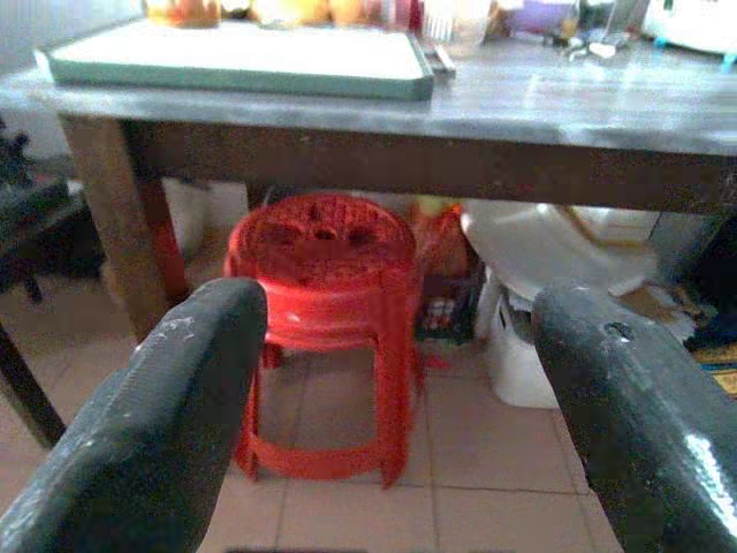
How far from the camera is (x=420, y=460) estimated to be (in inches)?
35.89

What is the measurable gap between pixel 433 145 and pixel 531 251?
637 millimetres

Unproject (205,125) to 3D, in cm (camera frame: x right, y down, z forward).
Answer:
(-15.4, -14.1, 43.7)

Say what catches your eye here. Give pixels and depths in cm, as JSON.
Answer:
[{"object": "red stool", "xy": [328, 300], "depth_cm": 61.6}]

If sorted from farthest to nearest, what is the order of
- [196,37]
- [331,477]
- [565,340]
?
[331,477] → [196,37] → [565,340]

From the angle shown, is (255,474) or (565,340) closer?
(565,340)

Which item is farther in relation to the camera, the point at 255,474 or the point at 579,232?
the point at 579,232

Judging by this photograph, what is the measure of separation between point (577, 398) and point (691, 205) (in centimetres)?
50.2

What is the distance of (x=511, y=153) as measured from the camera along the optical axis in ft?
1.424

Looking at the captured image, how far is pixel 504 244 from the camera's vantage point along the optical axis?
101.0 cm

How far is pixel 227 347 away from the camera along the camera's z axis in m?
0.077

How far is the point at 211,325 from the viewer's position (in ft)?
0.242

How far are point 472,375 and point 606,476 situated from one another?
1045 mm

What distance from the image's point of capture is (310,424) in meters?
0.943

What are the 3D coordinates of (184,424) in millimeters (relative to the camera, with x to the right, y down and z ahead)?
(-25, 20, 63)

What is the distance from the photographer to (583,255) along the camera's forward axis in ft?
3.247

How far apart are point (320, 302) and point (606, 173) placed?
1.189ft

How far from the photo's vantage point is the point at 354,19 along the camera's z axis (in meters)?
0.660
